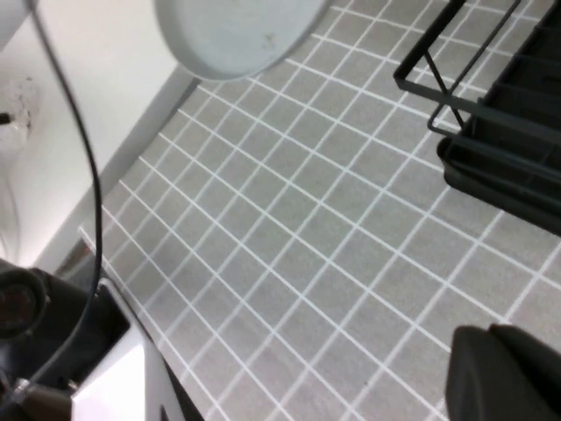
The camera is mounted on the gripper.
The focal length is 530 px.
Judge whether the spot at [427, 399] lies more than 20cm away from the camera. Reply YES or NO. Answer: YES
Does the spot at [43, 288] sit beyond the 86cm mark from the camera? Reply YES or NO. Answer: NO
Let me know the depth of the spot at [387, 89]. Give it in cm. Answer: Depth: 50.2cm.
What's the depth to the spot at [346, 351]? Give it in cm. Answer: About 41.4cm from the camera.
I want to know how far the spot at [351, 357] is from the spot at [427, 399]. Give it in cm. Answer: Around 6.5cm.
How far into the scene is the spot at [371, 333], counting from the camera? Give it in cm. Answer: 40.9cm or so.
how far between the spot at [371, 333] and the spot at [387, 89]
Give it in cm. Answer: The distance is about 23.2cm.
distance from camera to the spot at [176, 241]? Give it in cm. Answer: Its depth is about 57.2cm.
